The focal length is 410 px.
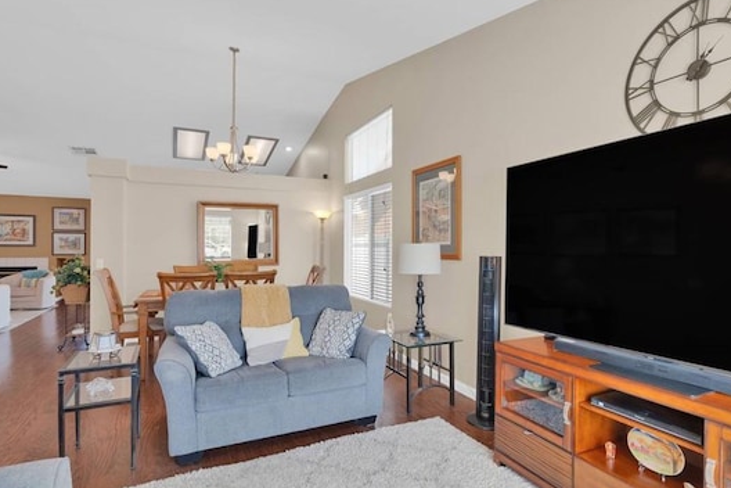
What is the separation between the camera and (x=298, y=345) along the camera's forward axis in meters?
3.13

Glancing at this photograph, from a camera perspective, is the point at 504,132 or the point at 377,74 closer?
the point at 504,132

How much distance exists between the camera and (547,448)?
79.2 inches

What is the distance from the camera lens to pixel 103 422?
297cm

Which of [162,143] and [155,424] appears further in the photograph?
[162,143]

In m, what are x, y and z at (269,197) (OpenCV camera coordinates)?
(-1.54, -0.74, 6.61)

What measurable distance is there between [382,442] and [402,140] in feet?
9.94

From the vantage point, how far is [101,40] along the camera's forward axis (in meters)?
4.10

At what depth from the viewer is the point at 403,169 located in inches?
174

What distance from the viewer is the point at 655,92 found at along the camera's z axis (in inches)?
84.3

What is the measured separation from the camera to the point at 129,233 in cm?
581

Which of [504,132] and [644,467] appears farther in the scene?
[504,132]

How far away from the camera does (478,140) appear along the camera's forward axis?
3368mm

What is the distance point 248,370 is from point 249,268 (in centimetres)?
269

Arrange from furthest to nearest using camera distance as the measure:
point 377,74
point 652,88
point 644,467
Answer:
point 377,74, point 652,88, point 644,467

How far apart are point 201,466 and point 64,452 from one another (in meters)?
0.81

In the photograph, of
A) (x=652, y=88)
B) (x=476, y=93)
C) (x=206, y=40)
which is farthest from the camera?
(x=206, y=40)

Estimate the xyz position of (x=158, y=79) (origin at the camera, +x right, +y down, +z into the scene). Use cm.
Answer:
(-248, -197, 501)

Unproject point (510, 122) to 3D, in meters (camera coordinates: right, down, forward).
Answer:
(1.08, -0.90, 3.06)

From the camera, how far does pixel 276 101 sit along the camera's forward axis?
19.4 feet

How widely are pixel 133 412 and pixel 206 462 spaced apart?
0.52 meters

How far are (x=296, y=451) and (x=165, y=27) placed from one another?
12.2ft

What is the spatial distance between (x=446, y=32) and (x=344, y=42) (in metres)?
1.00
